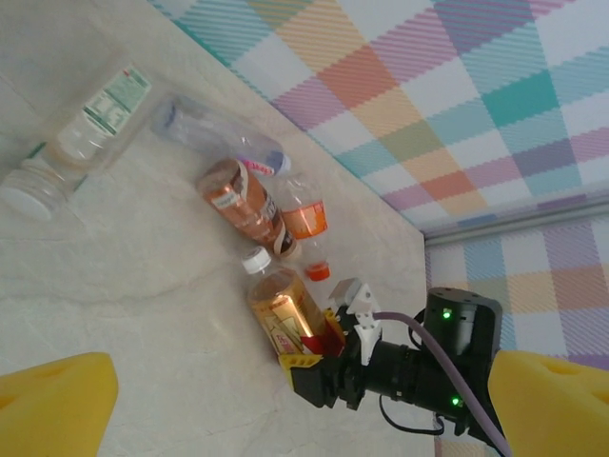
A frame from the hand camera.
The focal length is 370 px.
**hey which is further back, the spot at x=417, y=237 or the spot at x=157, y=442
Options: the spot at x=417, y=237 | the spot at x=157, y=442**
the spot at x=417, y=237

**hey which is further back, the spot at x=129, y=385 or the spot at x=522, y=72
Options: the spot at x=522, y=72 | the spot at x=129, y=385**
the spot at x=522, y=72

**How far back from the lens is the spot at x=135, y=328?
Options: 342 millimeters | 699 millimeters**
342 millimeters

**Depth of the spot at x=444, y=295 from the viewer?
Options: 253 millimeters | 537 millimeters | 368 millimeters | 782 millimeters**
368 millimeters

